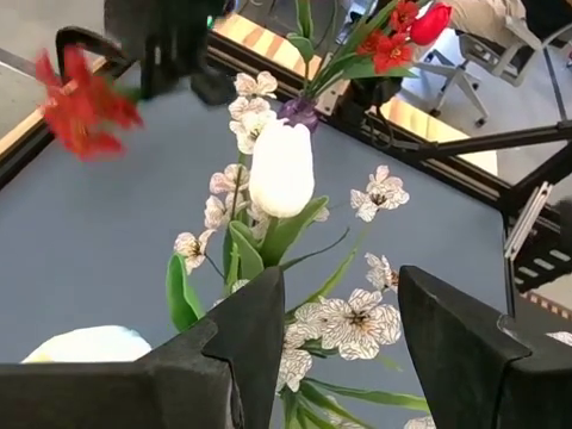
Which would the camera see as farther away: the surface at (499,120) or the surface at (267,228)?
The surface at (499,120)
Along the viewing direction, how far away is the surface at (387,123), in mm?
~742 mm
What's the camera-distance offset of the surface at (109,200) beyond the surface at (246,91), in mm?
~211 mm
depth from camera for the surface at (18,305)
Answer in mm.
~402 mm
